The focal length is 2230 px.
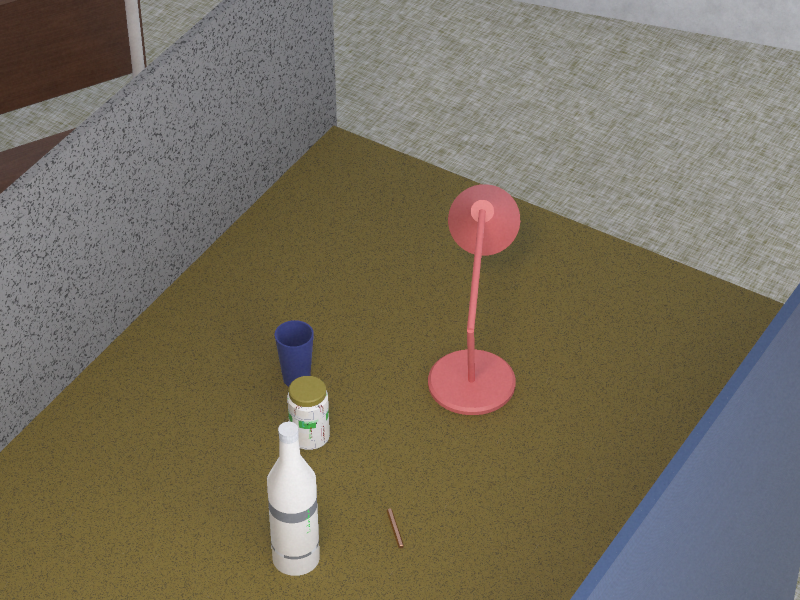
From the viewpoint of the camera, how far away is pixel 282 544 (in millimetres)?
3507

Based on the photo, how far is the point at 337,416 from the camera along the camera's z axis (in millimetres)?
3806

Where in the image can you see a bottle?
(293, 507)

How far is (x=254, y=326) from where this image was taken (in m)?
3.967

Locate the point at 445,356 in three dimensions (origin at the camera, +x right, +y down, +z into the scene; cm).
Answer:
(7.9, 9.8, 388.3)

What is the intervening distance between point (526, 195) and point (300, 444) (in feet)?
6.019

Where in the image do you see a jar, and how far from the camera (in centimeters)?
(309, 411), 367.9 centimeters

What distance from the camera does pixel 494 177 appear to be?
548.8cm

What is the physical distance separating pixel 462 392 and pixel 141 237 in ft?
2.048

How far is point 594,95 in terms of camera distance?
572.1 centimetres

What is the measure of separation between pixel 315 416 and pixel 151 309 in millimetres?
470

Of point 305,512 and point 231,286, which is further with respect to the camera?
point 231,286

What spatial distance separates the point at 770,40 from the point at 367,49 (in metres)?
1.059

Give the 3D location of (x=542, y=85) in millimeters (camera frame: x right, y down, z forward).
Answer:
(368, -554, 5752)

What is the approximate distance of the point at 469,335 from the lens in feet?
12.093

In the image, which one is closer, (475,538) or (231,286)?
(475,538)

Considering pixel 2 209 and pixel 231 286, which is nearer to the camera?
pixel 2 209

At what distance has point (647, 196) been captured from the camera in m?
5.433

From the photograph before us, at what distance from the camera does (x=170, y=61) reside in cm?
376.1
